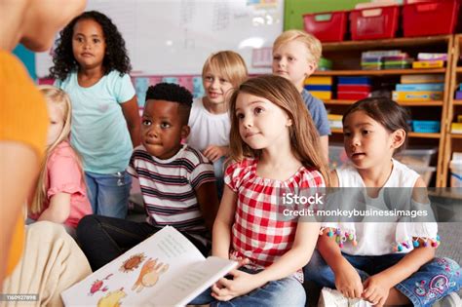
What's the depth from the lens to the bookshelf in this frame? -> 3.52 m
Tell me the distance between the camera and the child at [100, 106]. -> 2.33 m
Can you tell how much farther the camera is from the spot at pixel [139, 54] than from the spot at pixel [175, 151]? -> 1.46 m
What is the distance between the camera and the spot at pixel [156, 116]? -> 1.93 m
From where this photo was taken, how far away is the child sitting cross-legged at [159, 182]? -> 1.97 m
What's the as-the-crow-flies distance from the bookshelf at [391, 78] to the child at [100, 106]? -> 1.96 m
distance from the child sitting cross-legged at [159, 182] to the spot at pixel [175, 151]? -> 0.12 m
